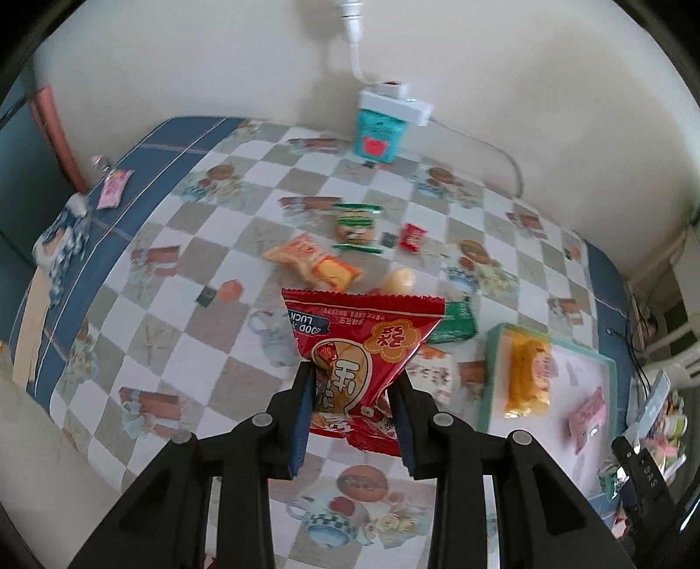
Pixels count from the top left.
Relative to the camera, is the spot at [337, 350] farther off than the spot at [341, 462]?
no

Any idea how far the spot at [462, 139] is from the spot at [341, 462]? Report lengths in m.
0.537 meters

between the spot at [218, 411] and the spot at [462, 139] which is further from camera
the spot at [462, 139]

How far does the spot at [558, 364] lie from the point of view of this shot? Report lengths in m.
0.300 meters

How far off is the spot at [235, 193] from whoever took this picture? Report lengths in m.
0.365 meters

